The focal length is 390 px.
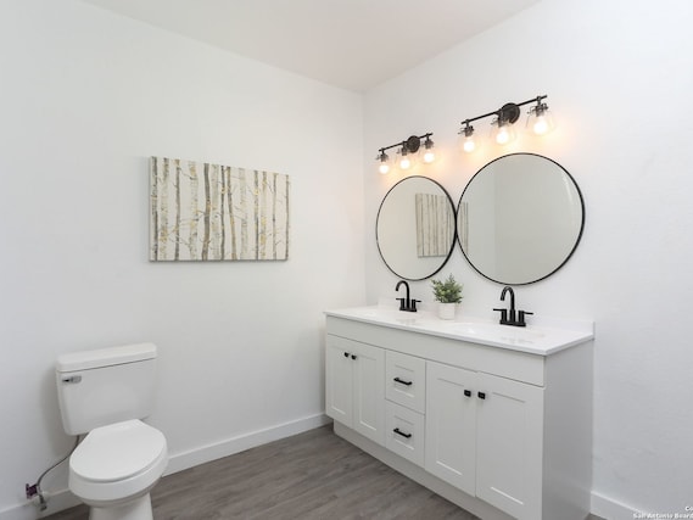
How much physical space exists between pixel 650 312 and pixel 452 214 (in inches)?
46.1

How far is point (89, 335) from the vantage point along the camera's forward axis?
6.68 ft

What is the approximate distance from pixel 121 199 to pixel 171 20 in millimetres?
1049

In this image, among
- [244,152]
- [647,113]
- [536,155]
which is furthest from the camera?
[244,152]

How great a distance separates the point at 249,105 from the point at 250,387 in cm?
191

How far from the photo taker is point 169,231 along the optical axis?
226 cm

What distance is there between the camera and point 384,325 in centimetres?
228

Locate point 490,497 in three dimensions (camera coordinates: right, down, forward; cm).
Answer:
(65, 108, 175)

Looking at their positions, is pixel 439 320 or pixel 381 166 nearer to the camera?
pixel 439 320

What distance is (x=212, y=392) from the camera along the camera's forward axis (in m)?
2.44

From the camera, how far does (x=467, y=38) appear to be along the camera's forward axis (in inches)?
94.6

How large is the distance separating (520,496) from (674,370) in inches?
33.5

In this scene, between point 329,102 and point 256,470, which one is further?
point 329,102

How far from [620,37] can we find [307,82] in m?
1.93

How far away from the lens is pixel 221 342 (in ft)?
8.15

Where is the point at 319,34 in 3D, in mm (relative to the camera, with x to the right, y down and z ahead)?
(-162, -1358, 2322)

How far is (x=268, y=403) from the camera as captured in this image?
267 cm

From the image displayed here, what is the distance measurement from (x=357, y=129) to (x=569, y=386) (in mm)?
2394

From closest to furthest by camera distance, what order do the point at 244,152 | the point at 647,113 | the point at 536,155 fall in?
1. the point at 647,113
2. the point at 536,155
3. the point at 244,152

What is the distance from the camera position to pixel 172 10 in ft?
6.85

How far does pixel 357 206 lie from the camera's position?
3.19 m

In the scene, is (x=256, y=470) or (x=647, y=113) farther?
(x=256, y=470)

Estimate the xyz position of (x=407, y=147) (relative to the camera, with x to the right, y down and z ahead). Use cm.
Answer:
(44, -81, 277)
